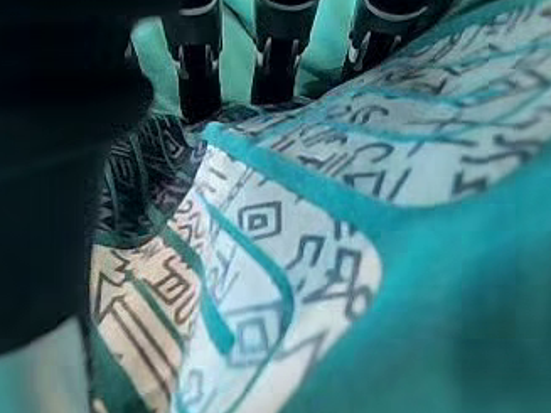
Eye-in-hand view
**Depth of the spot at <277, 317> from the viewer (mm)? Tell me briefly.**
It's roughly 68 mm from the lens.

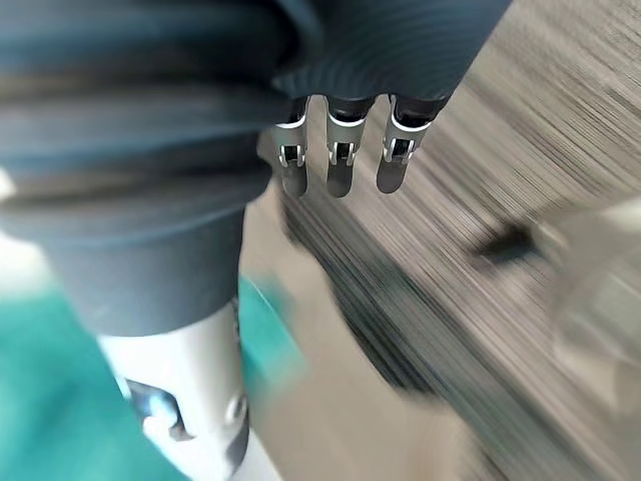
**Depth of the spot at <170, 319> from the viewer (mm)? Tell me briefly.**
It's roughly 68 mm from the lens.

